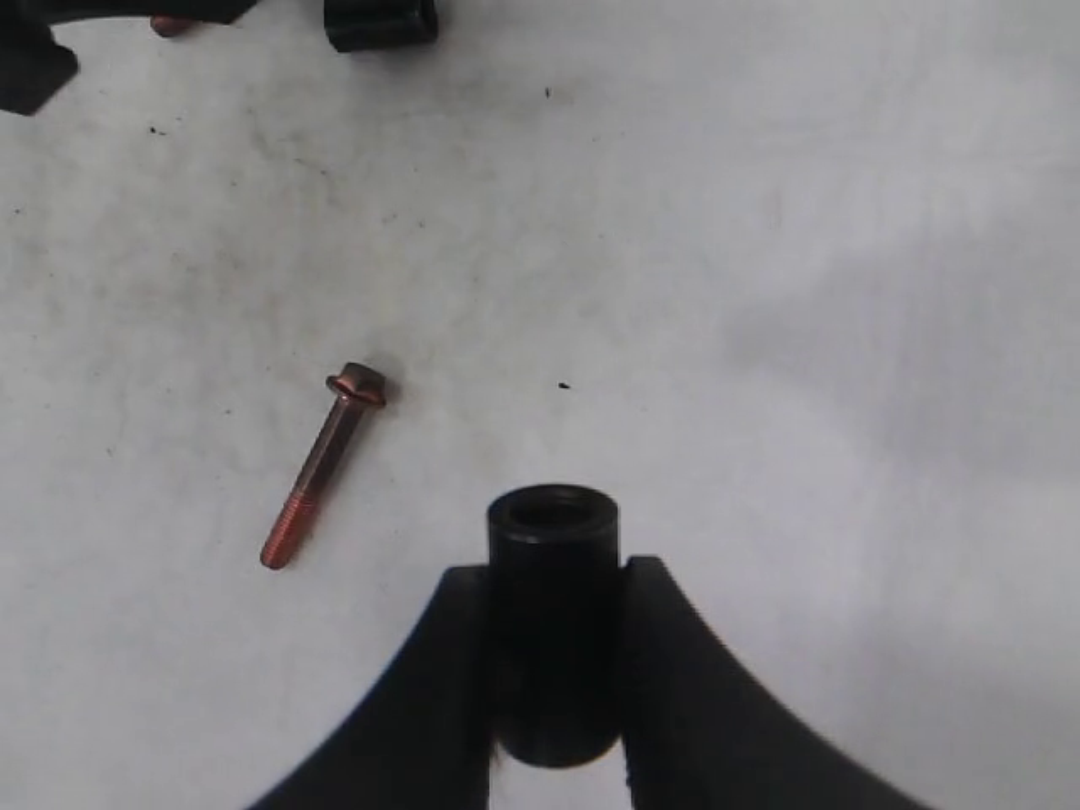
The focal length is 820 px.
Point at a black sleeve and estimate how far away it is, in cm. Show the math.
Position in the image: (554, 625)
Edge pixels: (548, 766), (557, 485)
Size in the image = sqrt((557 - 548)**2 + (766 - 485)**2) = 281 px
Physical size ~ 3.7 cm
Distance = focal length * physical size / size in the image = 820 * 3.7 / 281 = 10.8 cm
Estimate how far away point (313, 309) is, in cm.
28.0
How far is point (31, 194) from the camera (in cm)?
30.5
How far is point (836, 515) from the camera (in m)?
0.241
